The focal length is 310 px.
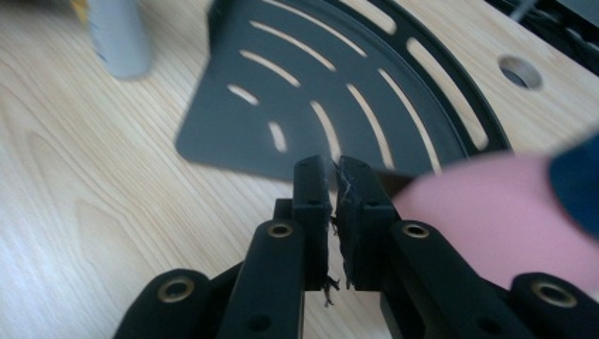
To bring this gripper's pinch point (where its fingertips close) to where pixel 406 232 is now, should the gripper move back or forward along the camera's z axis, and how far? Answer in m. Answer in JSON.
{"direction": "back", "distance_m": 0.041}

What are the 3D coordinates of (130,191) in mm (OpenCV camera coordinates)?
(-101, 14, 184)

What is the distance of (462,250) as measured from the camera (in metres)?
0.113

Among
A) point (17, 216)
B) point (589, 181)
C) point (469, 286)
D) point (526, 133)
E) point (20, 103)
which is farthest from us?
point (526, 133)

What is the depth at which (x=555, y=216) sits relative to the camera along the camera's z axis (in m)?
0.099

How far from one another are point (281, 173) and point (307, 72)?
0.101 meters

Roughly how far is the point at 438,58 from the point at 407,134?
7.3 cm

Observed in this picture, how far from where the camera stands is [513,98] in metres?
0.299

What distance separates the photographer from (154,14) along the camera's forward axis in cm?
26.2

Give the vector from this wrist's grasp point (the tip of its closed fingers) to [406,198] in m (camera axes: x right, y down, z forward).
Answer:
(0.042, 0.008, 0.033)

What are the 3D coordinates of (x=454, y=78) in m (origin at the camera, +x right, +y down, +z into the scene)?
(0.125, -0.073, 0.246)

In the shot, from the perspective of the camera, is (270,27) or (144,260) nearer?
(144,260)

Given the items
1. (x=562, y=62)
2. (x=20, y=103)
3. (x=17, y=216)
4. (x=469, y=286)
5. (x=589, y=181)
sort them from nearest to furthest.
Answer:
(x=469, y=286) < (x=589, y=181) < (x=17, y=216) < (x=20, y=103) < (x=562, y=62)

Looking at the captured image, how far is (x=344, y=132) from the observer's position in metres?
0.236

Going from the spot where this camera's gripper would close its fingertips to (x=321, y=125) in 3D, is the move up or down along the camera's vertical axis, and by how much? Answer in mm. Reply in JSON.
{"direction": "up", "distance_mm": 40}

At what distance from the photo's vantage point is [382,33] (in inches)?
11.67

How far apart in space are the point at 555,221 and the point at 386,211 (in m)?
0.065

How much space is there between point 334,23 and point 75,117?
9.18 inches

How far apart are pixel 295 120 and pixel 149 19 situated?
156mm

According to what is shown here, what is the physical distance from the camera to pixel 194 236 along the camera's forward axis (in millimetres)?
179

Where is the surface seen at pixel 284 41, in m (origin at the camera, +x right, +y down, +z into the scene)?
(-0.013, -0.114, 0.274)

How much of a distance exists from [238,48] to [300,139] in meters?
0.101

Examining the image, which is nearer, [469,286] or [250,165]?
[469,286]

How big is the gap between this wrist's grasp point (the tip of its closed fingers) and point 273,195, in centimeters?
9.2

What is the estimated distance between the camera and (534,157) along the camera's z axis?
0.367ft

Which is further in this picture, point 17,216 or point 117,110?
point 117,110

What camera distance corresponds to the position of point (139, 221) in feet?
0.581
